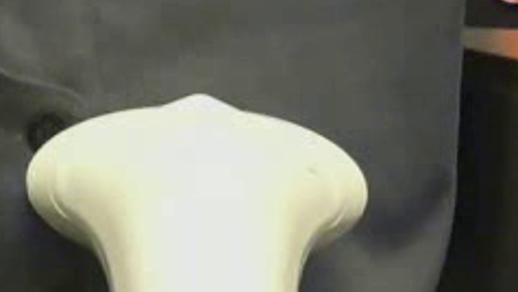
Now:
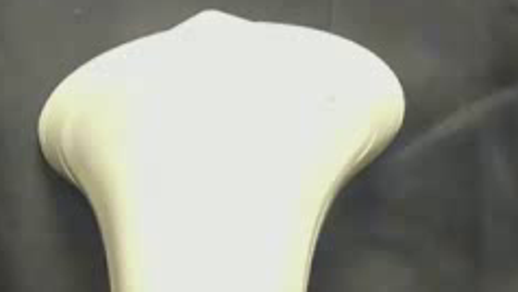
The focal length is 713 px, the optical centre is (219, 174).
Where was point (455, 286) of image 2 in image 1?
out of view
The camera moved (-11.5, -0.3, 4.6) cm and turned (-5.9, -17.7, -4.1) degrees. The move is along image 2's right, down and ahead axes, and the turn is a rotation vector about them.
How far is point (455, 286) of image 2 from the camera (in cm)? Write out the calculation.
Same point in image 1: out of view, so can't triangulate
Estimated depth ≈ 26.2 cm
